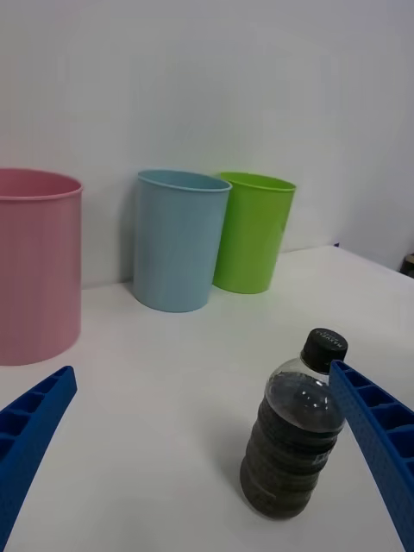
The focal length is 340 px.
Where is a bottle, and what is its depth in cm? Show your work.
Position in the image: (292, 431)
Edges: (258, 411), (337, 435)
Span in pixels = sqrt((337 - 258)**2 + (435 - 411)**2) = 83 px
Real span ~ 6.5 cm
Depth = focal length * real span / span in pixels = 340 * 6.5 / 83 = 26.6 cm
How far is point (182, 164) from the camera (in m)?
0.64
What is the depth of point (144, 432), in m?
0.37
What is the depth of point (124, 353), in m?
0.49
